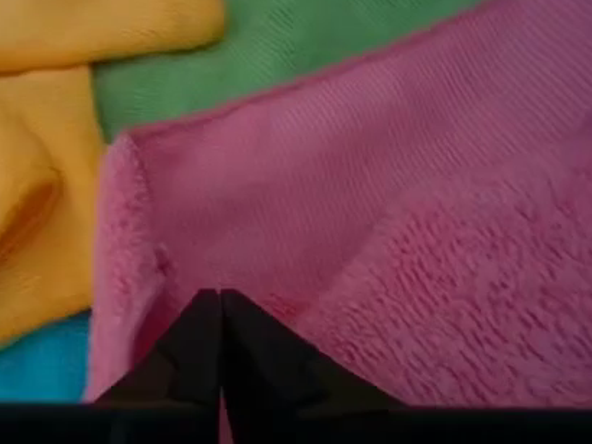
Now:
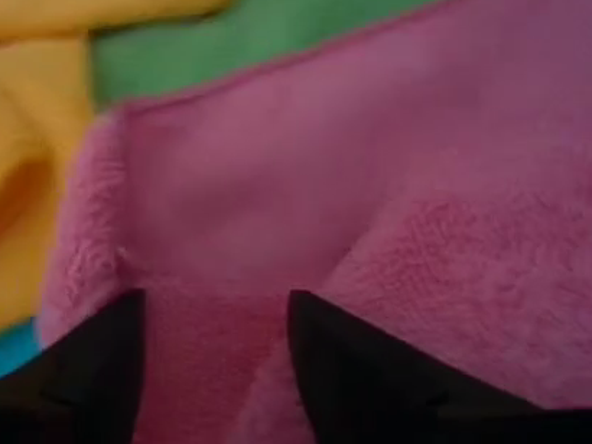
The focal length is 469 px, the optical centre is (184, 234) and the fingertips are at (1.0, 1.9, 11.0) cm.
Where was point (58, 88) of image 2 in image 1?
[66, 116]
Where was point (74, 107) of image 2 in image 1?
[82, 133]
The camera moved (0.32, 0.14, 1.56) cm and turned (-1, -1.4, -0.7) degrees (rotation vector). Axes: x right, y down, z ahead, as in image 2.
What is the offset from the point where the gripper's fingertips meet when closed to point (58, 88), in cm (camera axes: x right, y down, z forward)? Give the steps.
In image 1: (66, 116)
Lens distortion: small
Corrected for the turn = (66, 116) rotated by (1, 1.4, 0.7) degrees = (79, 107)
Parallax in x = 79 - 58 = 21 px
Pixels from centre = 79 - 184 = -105 px
Depth = (focal length * move right - pixels from centre * move ahead) / parallax = (469 * 0.32 - (-105) * 1.56) / 21 = (150.08 - (-163.8)) / 21 = 313.88 / 21 = 14.9 cm
Right of the camera = (x - centre x) * depth / focal length = (58 - 184) * 14.9 / 469 = -4.0 cm
Down from the camera = (y - centre y) * depth / focal length = (88 - 234) * 14.9 / 469 = -4.6 cm
From the fingertips = (right, down, depth) - fingertips = (-4.0, -4.6, 14.9) - (1.0, 1.9, 11.0) = (-5.0, -6.5, 3.9) cm
Would the fingertips close on that exact spot? no
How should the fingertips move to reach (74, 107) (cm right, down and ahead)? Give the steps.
In image 1: (82, 133)
Lens distortion: small
Corrected for the turn = (82, 133) rotated by (1, 1.4, 0.7) degrees = (95, 124)
Parallax in x = 95 - 74 = 21 px
Pixels from centre = 95 - 184 = -89 px
Depth = (focal length * move right - pixels from centre * move ahead) / parallax = (469 * 0.32 - (-89) * 1.56) / 21 = (150.08 - (-138.84)) / 21 = 288.92 / 21 = 13.8 cm
Right of the camera = (x - centre x) * depth / focal length = (74 - 184) * 13.8 / 469 = -3.2 cm
Down from the camera = (y - centre y) * depth / focal length = (107 - 234) * 13.8 / 469 = -3.7 cm
From the fingertips = (right, down, depth) - fingertips = (-3.2, -3.7, 13.8) - (1.0, 1.9, 11.0) = (-4.2, -5.6, 2.8) cm
Would the fingertips close on that exact spot? no
